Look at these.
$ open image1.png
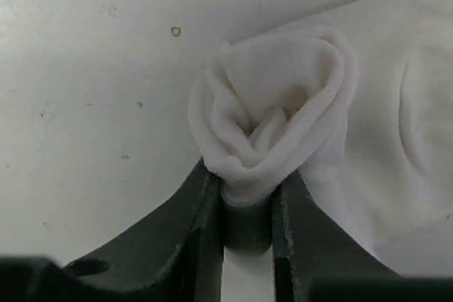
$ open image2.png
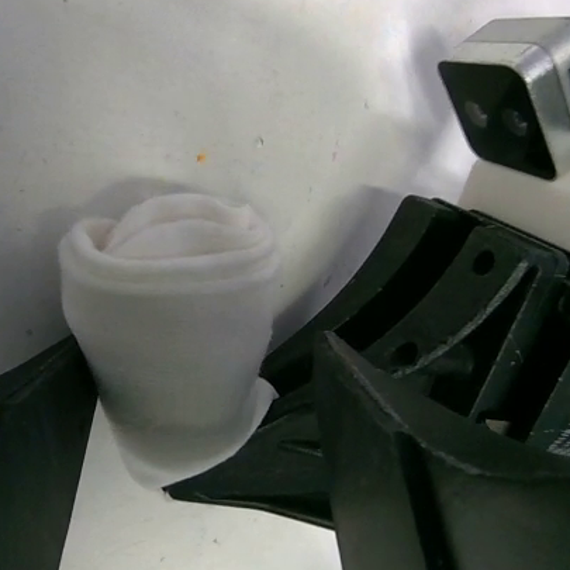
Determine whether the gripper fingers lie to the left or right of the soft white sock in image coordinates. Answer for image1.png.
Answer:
left
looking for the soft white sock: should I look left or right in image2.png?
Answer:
left
